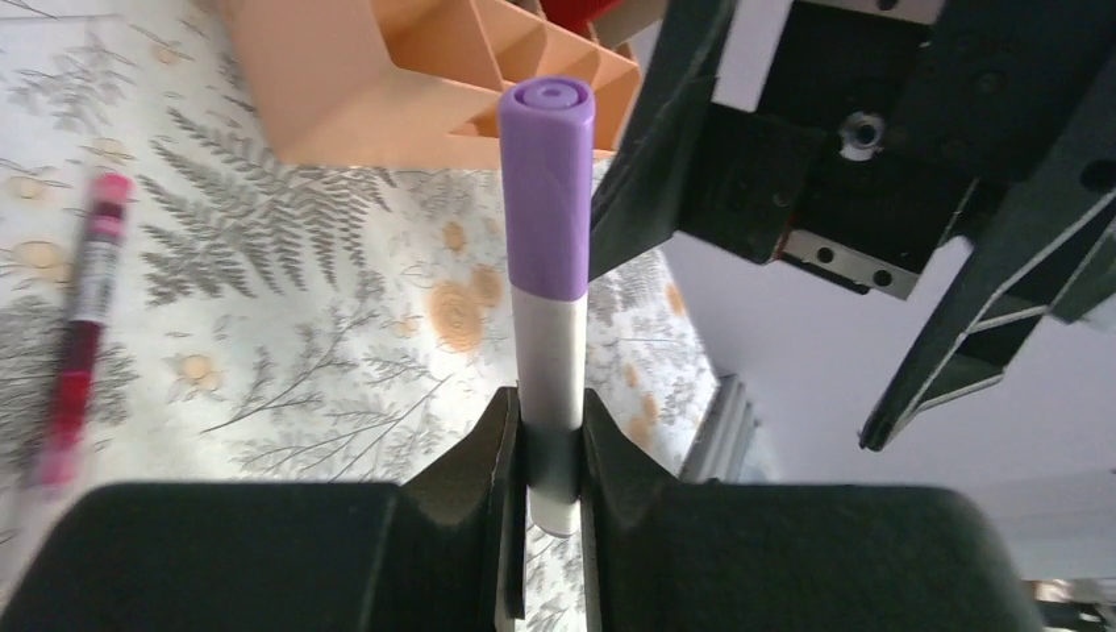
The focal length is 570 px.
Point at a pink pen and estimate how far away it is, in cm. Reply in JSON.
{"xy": [55, 473], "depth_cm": 17.0}
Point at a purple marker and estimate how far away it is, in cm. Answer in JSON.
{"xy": [548, 108], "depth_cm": 6.9}
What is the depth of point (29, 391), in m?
0.177
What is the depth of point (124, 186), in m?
0.208
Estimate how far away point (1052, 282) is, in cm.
15.4
